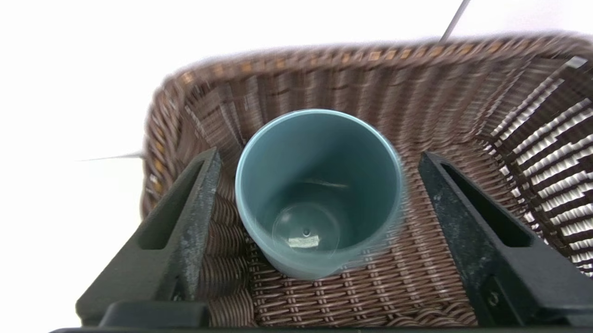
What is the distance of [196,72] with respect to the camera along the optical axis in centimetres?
17.6

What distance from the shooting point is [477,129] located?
27.2 centimetres

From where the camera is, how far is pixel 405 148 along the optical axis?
10.87 inches

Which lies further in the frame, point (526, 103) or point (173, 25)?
point (526, 103)

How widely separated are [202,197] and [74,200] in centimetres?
22.9

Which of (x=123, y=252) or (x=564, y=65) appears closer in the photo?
(x=123, y=252)

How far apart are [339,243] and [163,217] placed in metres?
0.161

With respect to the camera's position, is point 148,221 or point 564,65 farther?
point 564,65

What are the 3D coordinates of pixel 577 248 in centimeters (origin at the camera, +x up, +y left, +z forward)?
(-5.8, -20.4, 21.5)

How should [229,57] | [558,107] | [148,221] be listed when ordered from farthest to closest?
[558,107]
[229,57]
[148,221]

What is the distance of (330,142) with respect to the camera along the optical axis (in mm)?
168

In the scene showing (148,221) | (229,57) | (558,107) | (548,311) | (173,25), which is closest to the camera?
(548,311)

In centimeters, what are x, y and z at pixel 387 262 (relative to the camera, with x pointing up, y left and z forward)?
(-7.4, -7.2, 23.5)

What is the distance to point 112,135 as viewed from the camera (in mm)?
250

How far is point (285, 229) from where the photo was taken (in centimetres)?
23.6

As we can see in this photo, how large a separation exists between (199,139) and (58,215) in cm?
16.7

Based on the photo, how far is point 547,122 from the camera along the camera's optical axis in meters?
0.228

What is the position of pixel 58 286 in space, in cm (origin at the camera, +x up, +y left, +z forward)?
(-9.1, 18.3, 22.8)

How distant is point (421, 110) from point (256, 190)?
0.154 metres

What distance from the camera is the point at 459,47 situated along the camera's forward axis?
0.657 feet

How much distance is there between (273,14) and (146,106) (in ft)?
0.396

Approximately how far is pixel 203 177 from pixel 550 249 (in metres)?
0.106

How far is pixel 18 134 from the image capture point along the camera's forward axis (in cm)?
23.0
